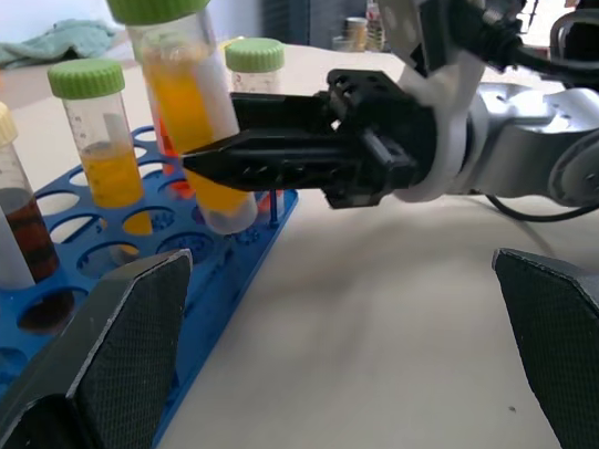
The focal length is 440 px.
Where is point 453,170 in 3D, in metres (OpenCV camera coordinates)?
(0.075, -0.026, 0.210)

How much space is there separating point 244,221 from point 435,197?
0.10 meters

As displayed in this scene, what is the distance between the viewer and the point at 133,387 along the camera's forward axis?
0.231 feet

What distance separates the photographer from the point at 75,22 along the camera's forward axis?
2.395ft

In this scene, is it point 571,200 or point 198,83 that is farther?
point 571,200

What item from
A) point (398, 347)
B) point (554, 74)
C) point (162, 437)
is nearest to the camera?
point (554, 74)

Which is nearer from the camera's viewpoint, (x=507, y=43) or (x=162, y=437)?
(x=507, y=43)

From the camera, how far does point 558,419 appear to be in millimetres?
77

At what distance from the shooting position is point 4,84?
1.930 feet

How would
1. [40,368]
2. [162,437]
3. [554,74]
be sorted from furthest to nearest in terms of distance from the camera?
[162,437], [554,74], [40,368]

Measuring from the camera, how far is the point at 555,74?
0.465 ft

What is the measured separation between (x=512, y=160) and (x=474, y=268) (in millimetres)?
76

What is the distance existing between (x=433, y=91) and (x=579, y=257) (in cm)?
17.4

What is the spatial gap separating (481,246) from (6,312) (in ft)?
0.88

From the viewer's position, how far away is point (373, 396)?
0.20 meters

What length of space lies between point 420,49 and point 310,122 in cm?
7.8

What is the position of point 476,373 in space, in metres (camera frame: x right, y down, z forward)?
(0.085, 0.071, 0.206)

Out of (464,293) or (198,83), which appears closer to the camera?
(198,83)

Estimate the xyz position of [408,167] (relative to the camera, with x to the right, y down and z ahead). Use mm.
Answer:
(45, -24, 179)

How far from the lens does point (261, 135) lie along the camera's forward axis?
181mm

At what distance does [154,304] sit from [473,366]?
17.8cm

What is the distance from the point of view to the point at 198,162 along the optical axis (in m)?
0.18

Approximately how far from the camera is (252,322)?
0.764ft
